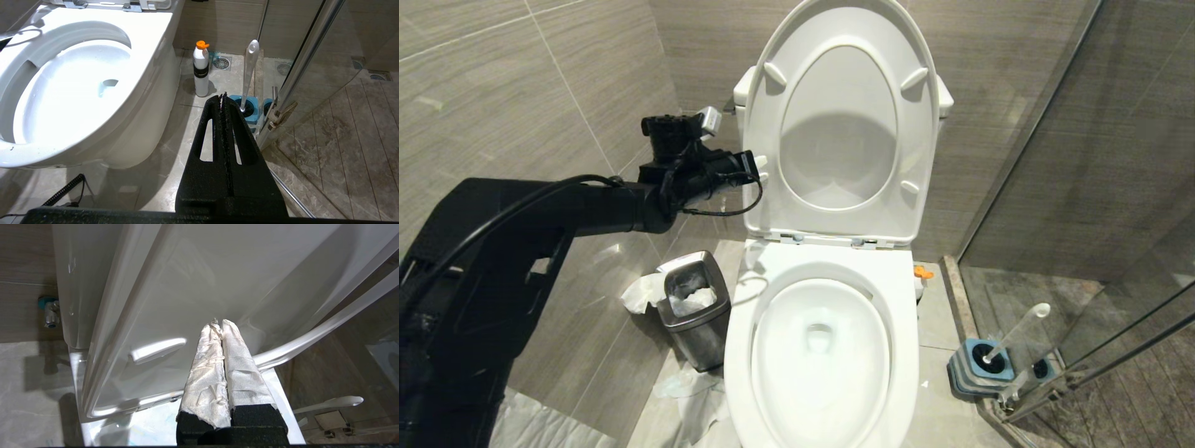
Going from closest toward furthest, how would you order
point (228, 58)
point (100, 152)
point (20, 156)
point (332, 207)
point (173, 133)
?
1. point (20, 156)
2. point (100, 152)
3. point (332, 207)
4. point (173, 133)
5. point (228, 58)

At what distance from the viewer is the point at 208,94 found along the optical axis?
91.8 cm

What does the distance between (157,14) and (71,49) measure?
0.921 feet

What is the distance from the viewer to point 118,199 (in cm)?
69.5

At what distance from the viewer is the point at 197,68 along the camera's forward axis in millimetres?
762

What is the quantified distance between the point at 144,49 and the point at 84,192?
22.49 inches

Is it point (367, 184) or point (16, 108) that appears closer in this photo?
point (16, 108)

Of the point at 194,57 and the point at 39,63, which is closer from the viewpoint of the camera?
the point at 39,63

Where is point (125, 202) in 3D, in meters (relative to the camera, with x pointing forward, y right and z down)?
(0.689, -0.257, 0.308)

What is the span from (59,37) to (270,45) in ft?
2.526

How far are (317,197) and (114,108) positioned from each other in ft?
2.141

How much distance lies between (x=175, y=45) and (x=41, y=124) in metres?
0.753

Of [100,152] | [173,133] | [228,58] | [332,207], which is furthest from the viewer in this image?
[228,58]

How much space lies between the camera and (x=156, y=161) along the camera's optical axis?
758 mm

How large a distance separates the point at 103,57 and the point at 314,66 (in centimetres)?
58.9

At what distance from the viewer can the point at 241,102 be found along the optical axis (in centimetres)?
63.3

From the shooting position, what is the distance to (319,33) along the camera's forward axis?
0.288 metres

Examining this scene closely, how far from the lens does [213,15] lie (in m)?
0.895

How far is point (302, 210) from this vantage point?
0.611 meters

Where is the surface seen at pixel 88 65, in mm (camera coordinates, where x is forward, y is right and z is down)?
(634, -353, -154)

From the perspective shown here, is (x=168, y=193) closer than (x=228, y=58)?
Yes

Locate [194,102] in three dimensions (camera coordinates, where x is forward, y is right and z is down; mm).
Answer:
(900, -20, -46)

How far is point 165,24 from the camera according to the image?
540 millimetres
